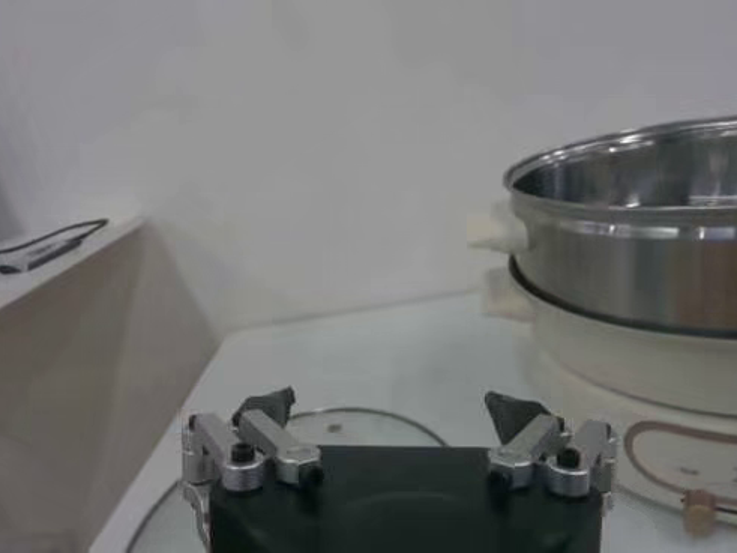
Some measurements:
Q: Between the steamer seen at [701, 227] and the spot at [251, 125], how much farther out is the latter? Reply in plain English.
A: About 404 millimeters.
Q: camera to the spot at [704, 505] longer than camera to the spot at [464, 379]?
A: No
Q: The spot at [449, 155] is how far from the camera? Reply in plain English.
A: Estimated at 648 millimeters.
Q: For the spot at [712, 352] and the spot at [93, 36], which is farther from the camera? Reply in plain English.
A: The spot at [93, 36] sits farther back.
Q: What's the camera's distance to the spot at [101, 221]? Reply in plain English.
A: 658 millimeters from the camera.
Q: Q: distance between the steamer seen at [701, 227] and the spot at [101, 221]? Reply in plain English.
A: approx 667 millimeters
